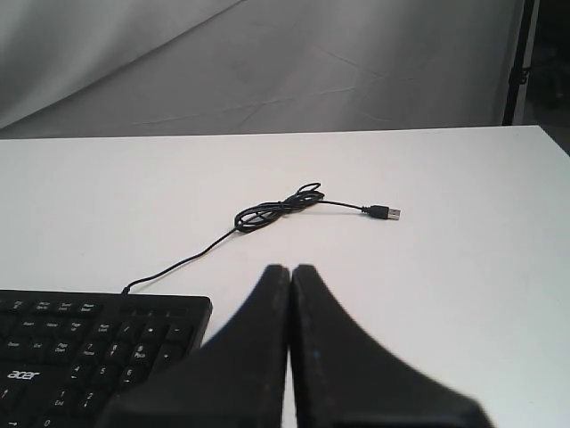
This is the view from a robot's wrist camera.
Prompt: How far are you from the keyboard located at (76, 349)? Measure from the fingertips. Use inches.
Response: 10

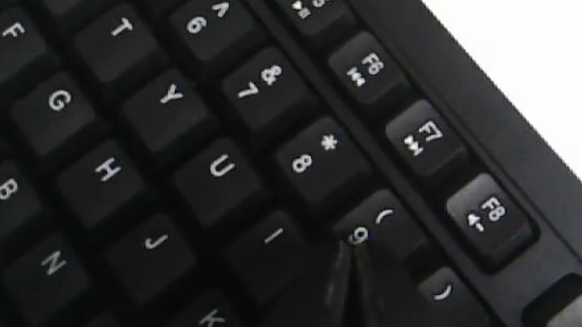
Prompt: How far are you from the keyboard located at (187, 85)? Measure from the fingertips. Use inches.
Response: 2

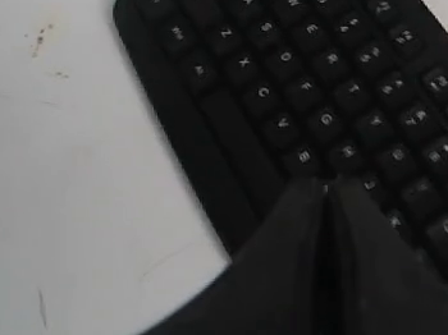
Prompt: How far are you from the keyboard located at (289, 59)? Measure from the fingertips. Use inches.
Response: 8

